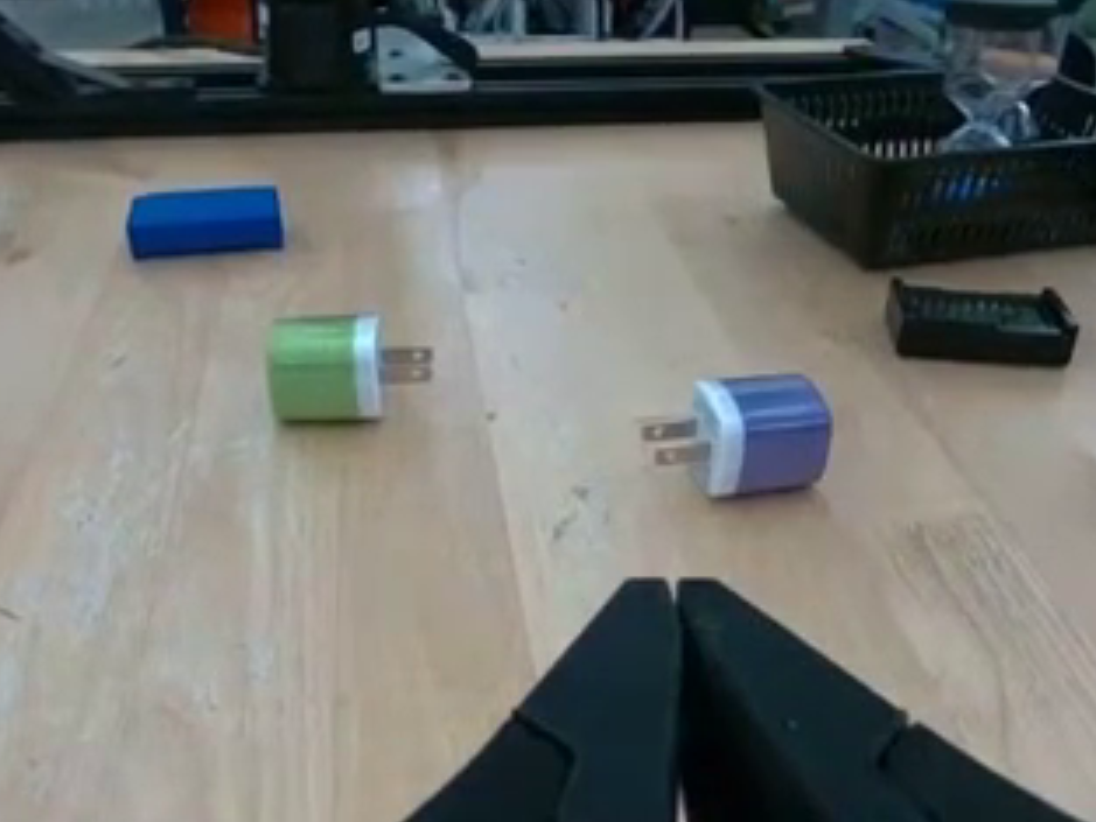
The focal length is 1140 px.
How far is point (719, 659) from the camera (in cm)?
8.5
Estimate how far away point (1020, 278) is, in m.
0.475
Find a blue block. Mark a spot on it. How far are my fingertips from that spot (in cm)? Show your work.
Where the fingertips would meet: at (669, 624), depth ≈ 10.9 cm
Blue block: at (222, 218), depth ≈ 47.1 cm
Forward = object depth - fingertip depth = 47.1 - 10.9 = 36.2 cm
Right of the fingertips ≈ -15.0 cm
Down from the fingertips ≈ -10.7 cm
Total distance = √(forward² + right² + down²) = √(36.2² + (-15.0)² + (-10.7)²) = 40.6 cm
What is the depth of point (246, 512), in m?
0.325
